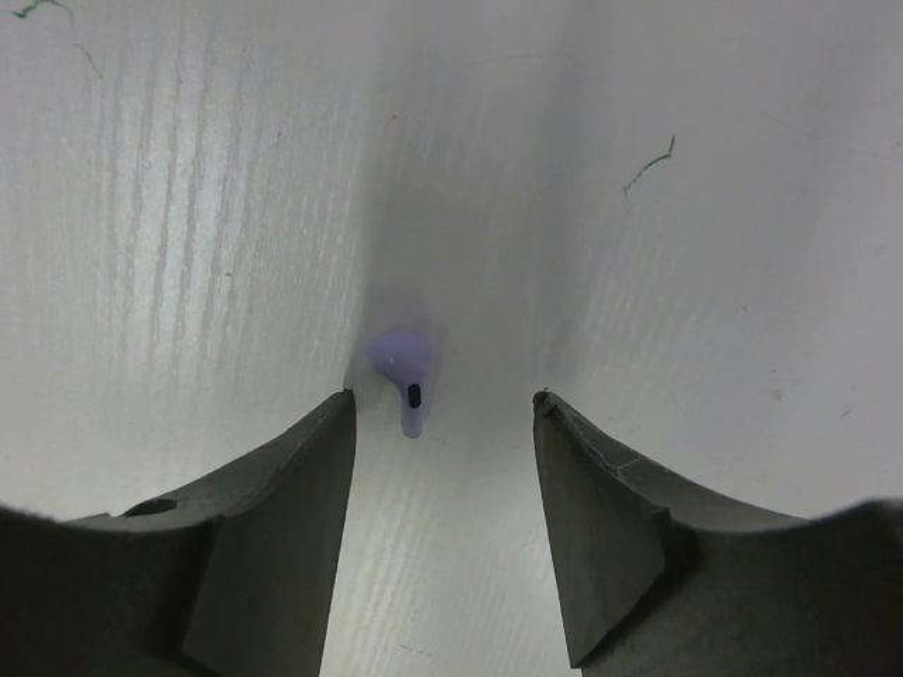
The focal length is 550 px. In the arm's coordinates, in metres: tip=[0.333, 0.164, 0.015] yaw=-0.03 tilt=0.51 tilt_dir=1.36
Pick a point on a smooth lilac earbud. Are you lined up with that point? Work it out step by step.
Smooth lilac earbud: at (400, 353)
Going straight down, the gripper lands at: (443, 394)
Offset right in the picture: about -0.011 m
Offset up in the picture: about 0.014 m
Picture right, in the arm's axes = (cos(yaw), sin(yaw)) = (cos(-0.03), sin(-0.03)) = (1.000, -0.030)
Picture up, in the arm's axes = (-sin(yaw), cos(yaw)) = (0.030, 1.000)
Move = offset right * picture right + offset up * picture up = -0.011 * (1.000, -0.030) + 0.014 * (0.030, 1.000) = (-0.011, 0.014) m
New position = tip + move = (0.333, 0.164) + (-0.011, 0.014) = (0.322, 0.178) m
Distance to move = sqrt((-0.011)^2 + 0.014^2) = 0.018 m
Lined up (within 0.02 m)? 0.018 < 0.02, so yes
